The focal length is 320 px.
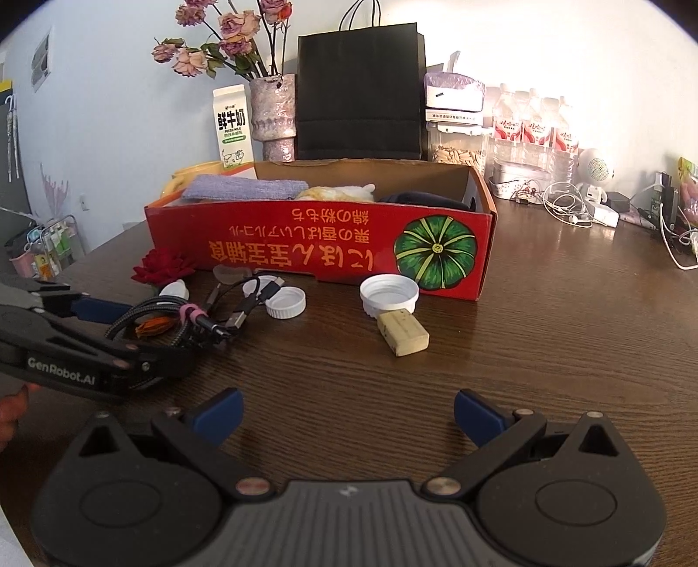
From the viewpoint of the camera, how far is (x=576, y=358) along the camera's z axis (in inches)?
7.04

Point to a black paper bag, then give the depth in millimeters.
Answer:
[359, 93], 507 millimeters

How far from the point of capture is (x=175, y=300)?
22.1 centimetres

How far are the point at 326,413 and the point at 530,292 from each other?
20.0 centimetres

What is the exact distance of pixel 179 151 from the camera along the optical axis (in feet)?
2.73

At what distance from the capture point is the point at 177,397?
0.17m

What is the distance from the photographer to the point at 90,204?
113.5 centimetres

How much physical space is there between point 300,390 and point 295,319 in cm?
6.7

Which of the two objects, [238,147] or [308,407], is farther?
[238,147]

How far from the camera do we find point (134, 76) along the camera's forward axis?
70.1 centimetres

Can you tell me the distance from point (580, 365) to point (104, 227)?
1.71 meters

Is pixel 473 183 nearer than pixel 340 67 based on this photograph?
Yes

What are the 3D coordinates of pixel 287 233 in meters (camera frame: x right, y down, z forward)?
(-0.049, -0.064, 0.245)

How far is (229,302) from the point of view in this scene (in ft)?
0.81

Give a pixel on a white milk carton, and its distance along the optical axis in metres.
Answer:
(233, 127), 0.567 metres

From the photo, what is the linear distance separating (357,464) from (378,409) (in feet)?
0.11

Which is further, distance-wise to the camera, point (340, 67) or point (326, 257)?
point (340, 67)

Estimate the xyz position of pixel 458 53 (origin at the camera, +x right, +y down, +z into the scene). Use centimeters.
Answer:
(18.3, -43.9, 39.0)

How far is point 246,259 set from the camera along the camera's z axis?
27.2cm
